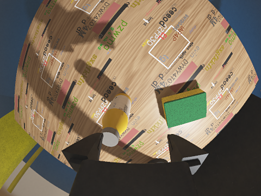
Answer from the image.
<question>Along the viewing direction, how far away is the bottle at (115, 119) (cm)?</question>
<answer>18.7 centimetres.</answer>
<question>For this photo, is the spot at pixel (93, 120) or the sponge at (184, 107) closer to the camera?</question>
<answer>The sponge at (184, 107).</answer>
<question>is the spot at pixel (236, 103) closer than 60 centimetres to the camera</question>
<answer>Yes.</answer>
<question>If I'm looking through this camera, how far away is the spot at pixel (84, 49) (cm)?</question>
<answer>26.0 centimetres.</answer>
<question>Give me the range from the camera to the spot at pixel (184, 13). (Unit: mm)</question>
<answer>206 millimetres.</answer>
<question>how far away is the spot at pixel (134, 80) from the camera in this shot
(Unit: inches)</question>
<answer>11.0 inches.</answer>
